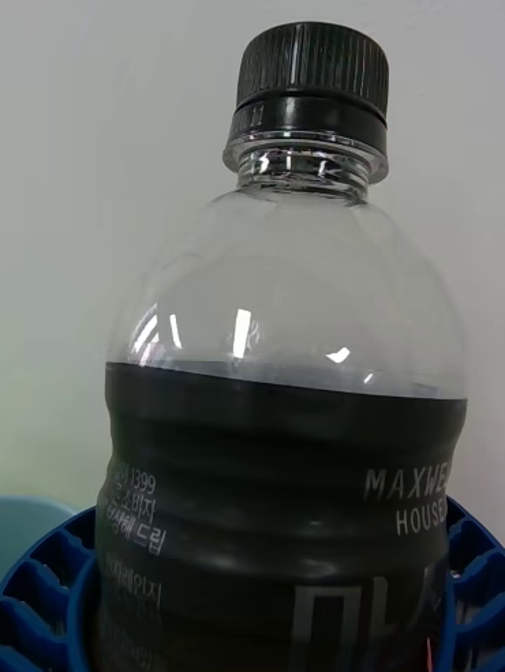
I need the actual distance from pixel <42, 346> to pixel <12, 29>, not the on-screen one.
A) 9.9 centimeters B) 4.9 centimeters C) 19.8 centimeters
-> C
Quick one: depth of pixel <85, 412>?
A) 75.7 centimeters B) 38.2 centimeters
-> B
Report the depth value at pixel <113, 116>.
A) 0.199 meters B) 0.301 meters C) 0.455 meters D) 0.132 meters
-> B
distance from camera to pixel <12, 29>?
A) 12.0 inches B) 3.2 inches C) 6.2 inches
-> A
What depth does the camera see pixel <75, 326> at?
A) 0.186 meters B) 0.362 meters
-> B
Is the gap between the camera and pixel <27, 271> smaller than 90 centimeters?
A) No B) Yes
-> B
